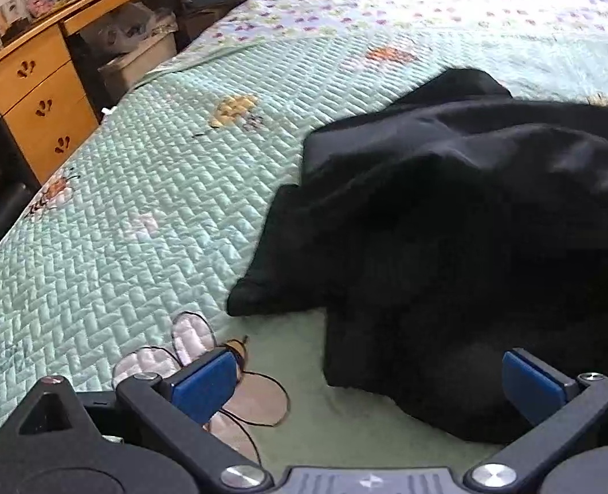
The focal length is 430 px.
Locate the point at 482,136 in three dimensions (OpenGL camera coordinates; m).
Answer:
(0.128, 0.082, -0.285)

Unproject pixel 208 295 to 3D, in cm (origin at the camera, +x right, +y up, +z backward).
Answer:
(-9.3, -4.7, -40.7)

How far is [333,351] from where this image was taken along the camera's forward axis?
29.8 centimetres

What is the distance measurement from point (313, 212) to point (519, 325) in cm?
16.7

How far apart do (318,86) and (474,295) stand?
52.7 centimetres

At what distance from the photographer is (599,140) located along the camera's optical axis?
0.300 metres

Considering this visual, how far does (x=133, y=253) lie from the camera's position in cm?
47.7

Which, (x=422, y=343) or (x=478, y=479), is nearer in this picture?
(x=478, y=479)

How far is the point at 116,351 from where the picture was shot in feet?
1.250

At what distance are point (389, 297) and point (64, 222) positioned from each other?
0.504 metres

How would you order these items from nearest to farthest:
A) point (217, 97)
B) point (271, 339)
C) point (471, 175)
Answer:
point (471, 175) → point (271, 339) → point (217, 97)

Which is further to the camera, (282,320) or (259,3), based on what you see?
(259,3)

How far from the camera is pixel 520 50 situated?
68.7 cm

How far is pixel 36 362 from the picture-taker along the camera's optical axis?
0.389 metres

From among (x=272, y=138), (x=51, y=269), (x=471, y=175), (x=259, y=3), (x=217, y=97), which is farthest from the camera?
(x=259, y=3)

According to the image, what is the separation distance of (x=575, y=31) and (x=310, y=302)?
896 millimetres

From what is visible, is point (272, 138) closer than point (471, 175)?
No

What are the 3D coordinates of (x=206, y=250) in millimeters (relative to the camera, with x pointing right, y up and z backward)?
(-105, -3, -456)

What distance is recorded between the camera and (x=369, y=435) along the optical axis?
0.279 meters

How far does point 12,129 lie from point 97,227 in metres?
0.939

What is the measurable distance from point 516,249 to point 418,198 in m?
0.076

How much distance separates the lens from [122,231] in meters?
0.515

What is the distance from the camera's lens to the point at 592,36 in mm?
720
